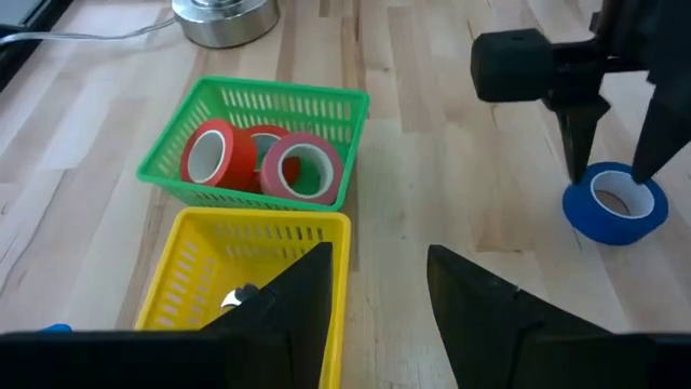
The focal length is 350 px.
Q1. Depth check: which is nearer the camera, the roll at (584,212) or the spot at pixel (483,312)?
1) the spot at pixel (483,312)
2) the roll at (584,212)
A1. 1)

Q2. Say the depth of the yellow basket at (189,269).
1) 25.6 in
2) 5.4 in
3) 15.3 in
4) 9.1 in
A2. 4)

Q3. The spot at pixel (117,229): less than 30 in from camera?
1) No
2) Yes
A3. 2)

Q4. Distance between the roll at (584,212) and the spot at pixel (117,229) please
1) 14.6 in
2) 30.5 in
A4. 1)

Q5. How far away from the viewer does the green basket at (340,103) sit?
1) 17.3 in
2) 11.2 in
A5. 2)

Q6. what is distance of the spot at pixel (572,96) to the camera
1) 11.0 in
2) 7.9 in
A6. 2)

Q7. Depth-wise, the spot at pixel (504,202) or the spot at pixel (241,37): which comes first?
1) the spot at pixel (241,37)
2) the spot at pixel (504,202)
A7. 2)

Q8. please estimate depth for the spot at pixel (294,322)
1) 2.5 in
2) 3.8 in
A8. 1)

